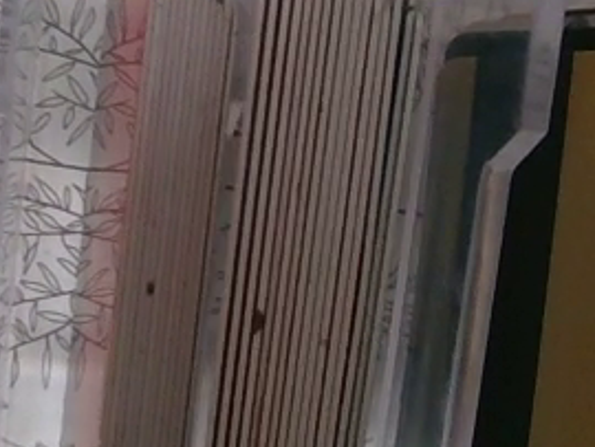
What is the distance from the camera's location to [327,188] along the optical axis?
8.6 cm

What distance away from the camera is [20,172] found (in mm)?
157

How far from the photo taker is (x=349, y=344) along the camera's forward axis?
8.9 centimetres

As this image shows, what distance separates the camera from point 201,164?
9.6cm

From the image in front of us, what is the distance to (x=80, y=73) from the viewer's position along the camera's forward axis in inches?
6.07

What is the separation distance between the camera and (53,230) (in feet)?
0.52

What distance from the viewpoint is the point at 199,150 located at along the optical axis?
96 millimetres
